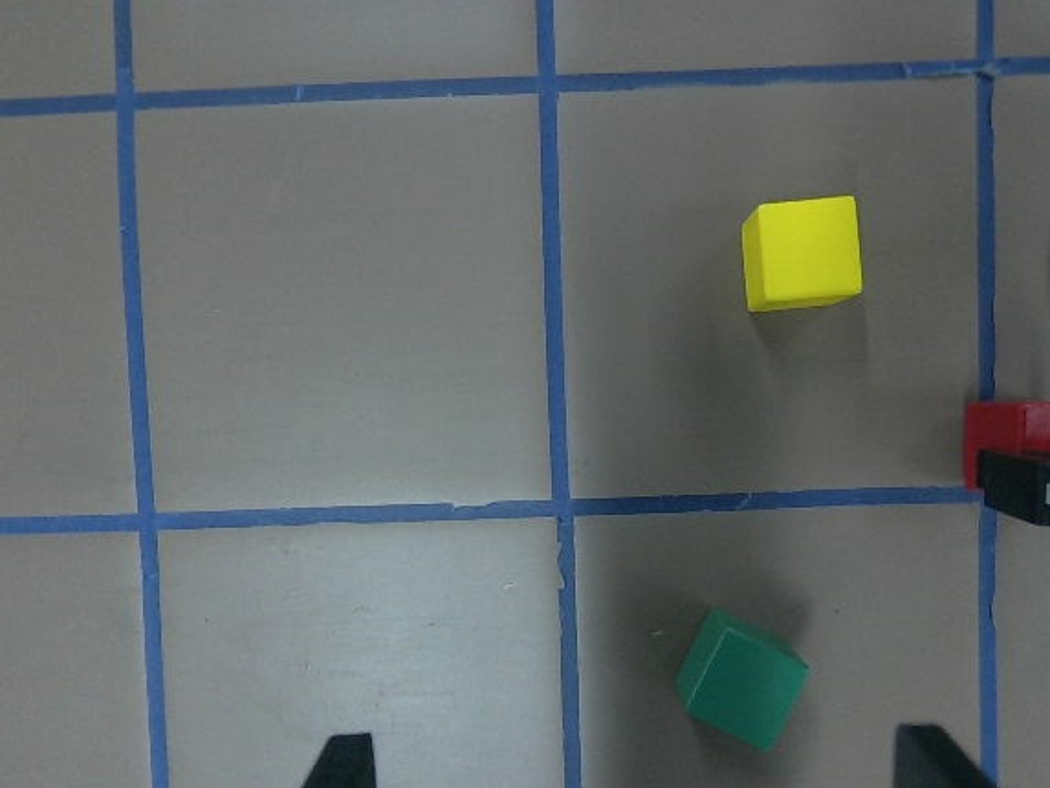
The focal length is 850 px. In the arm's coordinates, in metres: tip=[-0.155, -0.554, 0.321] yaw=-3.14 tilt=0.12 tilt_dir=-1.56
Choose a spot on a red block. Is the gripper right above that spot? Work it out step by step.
Red block: at (1027, 426)
Going straight down, the gripper lands at: (590, 548)
Error right in the picture ≈ 0.220 m
Error up in the picture ≈ 0.064 m
Picture right, in the arm's axes = (cos(yaw), sin(yaw)) = (cos(-3.14), sin(-3.14)) = (-1.000, -0.002)
Picture up, in the arm's axes = (-sin(yaw), cos(yaw)) = (0.002, -1.000)
Move = error right × picture right + error up × picture up = 0.220 × (-1.000, -0.002) + 0.064 × (0.002, -1.000) = (-0.220, -0.064) m
New position = tip + move = (-0.155, -0.554) + (-0.220, -0.064) = (-0.375, -0.618) m
Length of the move = √((-0.220)² + (-0.064)²) = 0.229 m
Lined up (within 0.02 m)? 0.229 ≥ 0.02, so no
